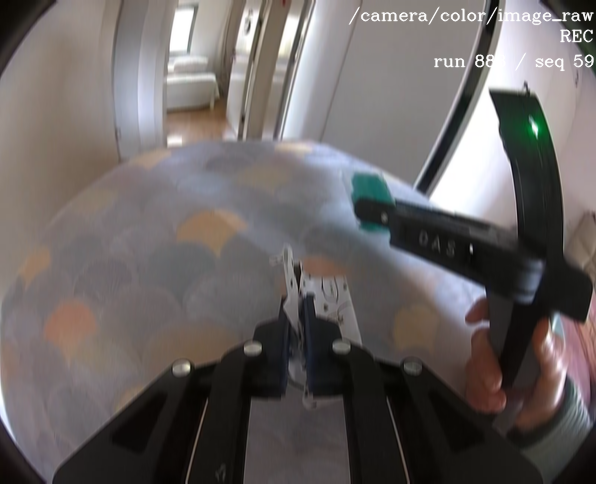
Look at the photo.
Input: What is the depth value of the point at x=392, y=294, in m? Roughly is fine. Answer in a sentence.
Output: From the lens, the point at x=392, y=294 is about 0.18 meters away.
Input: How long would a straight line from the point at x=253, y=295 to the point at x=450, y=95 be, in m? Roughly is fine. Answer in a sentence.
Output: The point at x=253, y=295 and the point at x=450, y=95 are 0.60 meters apart.
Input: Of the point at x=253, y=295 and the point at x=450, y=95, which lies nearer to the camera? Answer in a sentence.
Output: Comparing the point at x=253, y=295 with the point at x=450, y=95, the nearer to the camera is the point at x=253, y=295.
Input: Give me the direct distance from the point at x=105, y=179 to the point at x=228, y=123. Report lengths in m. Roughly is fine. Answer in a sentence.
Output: The point at x=228, y=123 lies at a distance from the point at x=105, y=179 of about 2.86 meters.
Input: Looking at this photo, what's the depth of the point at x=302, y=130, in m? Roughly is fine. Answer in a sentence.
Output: The camera sees the point at x=302, y=130 at a depth of 0.90 meters.
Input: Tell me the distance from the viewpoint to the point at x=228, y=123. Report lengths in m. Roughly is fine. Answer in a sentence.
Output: Relative to the camera, the point at x=228, y=123 sits at a depth of 2.54 meters.
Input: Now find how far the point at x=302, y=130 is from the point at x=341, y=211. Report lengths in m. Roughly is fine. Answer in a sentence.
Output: The distance from the point at x=341, y=211 to the point at x=302, y=130 is 0.81 meters.
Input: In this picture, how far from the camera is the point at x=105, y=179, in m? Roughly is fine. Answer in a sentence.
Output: The point at x=105, y=179 has a depth from the camera of 0.19 meters.
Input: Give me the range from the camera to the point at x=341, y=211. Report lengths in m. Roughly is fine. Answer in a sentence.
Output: Relative to the camera, the point at x=341, y=211 sits at a depth of 0.23 meters.
